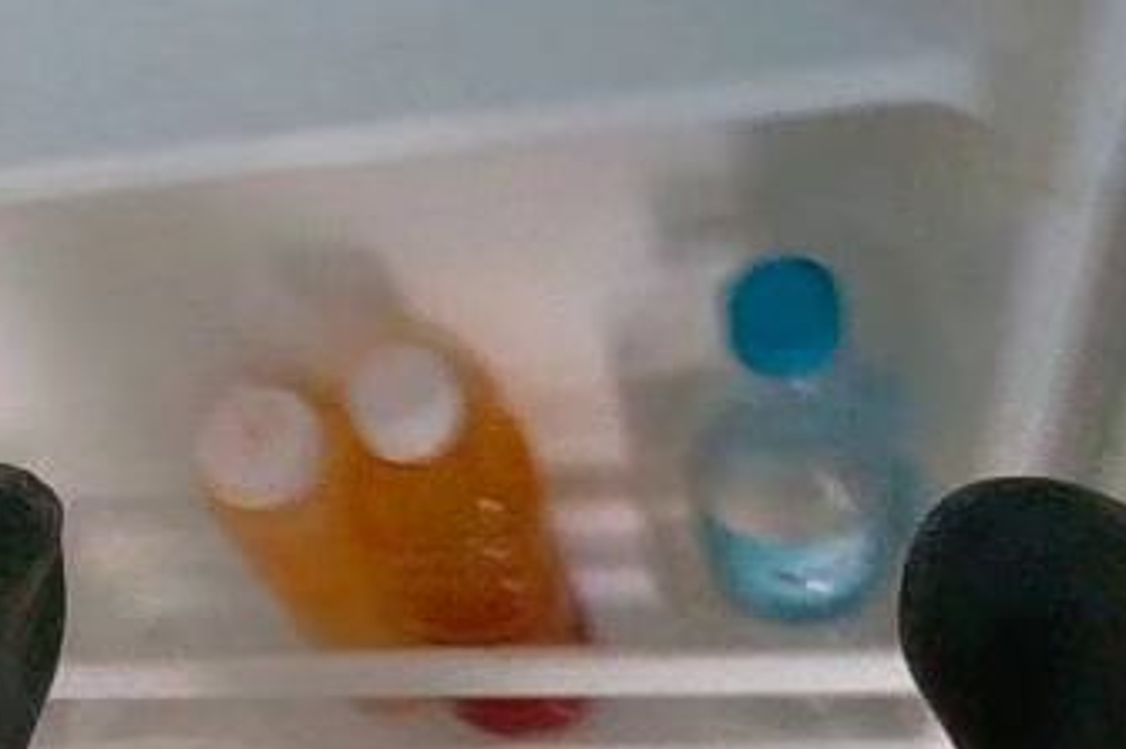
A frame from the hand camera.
- open gripper how much for the matt white cap at (408, 391)?
1) 2.1 cm
2) 3.3 cm
- 2
- How far away does the matt white cap at (408, 391) sit from the point where this was shot?
1) 39.3 cm
2) 110.2 cm
3) 65.8 cm
- 1
